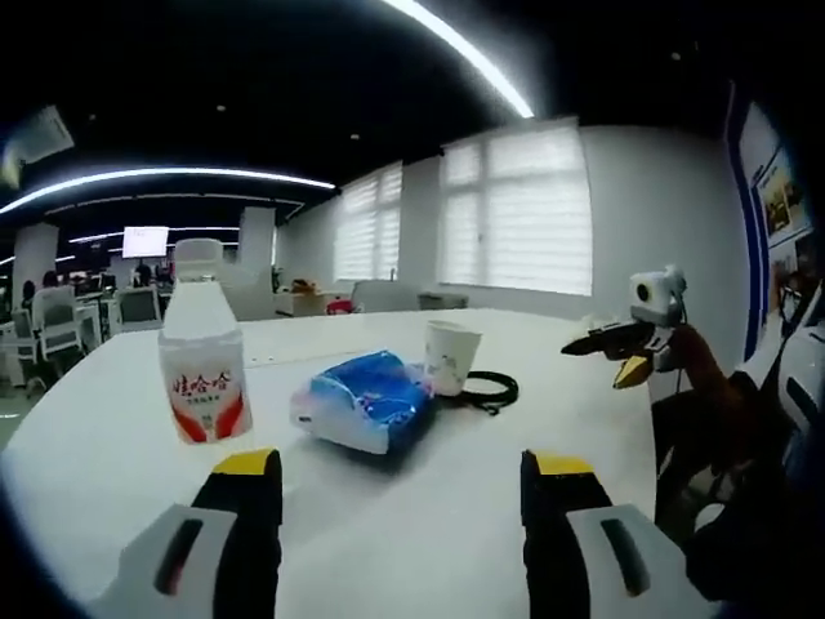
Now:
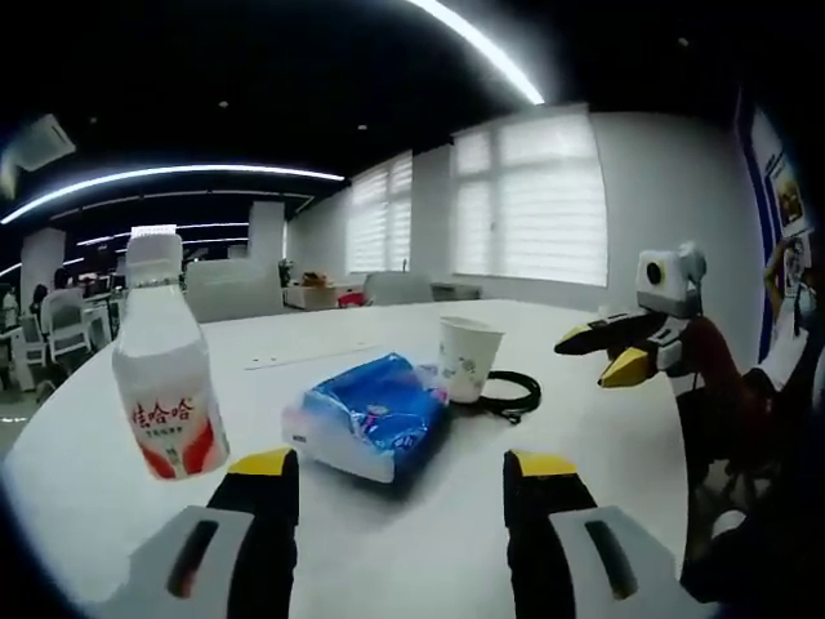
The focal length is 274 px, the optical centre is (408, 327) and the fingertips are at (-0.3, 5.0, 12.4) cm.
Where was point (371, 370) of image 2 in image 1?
[367, 363]
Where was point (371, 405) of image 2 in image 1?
[367, 392]
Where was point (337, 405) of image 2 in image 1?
[340, 387]
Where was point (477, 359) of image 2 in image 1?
[458, 357]
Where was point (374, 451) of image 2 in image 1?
[371, 426]
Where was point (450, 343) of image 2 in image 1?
[435, 343]
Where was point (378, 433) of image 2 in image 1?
[374, 413]
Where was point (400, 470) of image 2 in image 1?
[393, 443]
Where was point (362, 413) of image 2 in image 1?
[359, 397]
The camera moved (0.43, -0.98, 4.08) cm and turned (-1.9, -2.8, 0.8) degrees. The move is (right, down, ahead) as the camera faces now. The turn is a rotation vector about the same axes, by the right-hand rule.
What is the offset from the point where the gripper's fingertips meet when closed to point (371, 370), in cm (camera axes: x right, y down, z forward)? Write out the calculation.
Match in image 1: (367, 363)
Lens distortion: small
Corrected for the turn = (367, 363) rotated by (1.9, 2.8, -0.8) degrees = (381, 354)
Parallax in y = 354 − 370 = -16 px
Pixels from centre = 354 − 327 = 27 px
Depth = (focal length × move down − pixels from centre × move ahead) / parallax = (274 × (-0.98) − 27 × 4.08) / (-16) = (-268.52 − 110.16) / (-16) = -378.68 / (-16) = 23.7 cm
Right of the camera = (x − centre x) × depth / focal length = (371 − 408) × 23.7 / 274 = -3.2 cm
Down from the camera = (y − centre y) × depth / focal length = (370 − 327) × 23.7 / 274 = 3.7 cm
Offset = (right, down, depth) − fingertips = (-3.2, 3.7, 23.7) − (-0.3, 5.0, 12.4) = (-2.9, -1.3, 11.3) cm
Would the fingertips close on that exact spot? no
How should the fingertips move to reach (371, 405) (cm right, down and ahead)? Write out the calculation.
Match in image 1: (367, 392)
Lens distortion: too large to triangulate
Estimated depth ≈ 20.8 cm
Right of the camera ≈ -2.9 cm
Down from the camera ≈ 6.2 cm
Offset = (right, down, depth) − fingertips = (-2.9, 6.2, 20.8) − (-0.3, 5.0, 12.4) = (-2.6, 1.2, 8.4) cm
Would the fingertips close on that exact spot? no
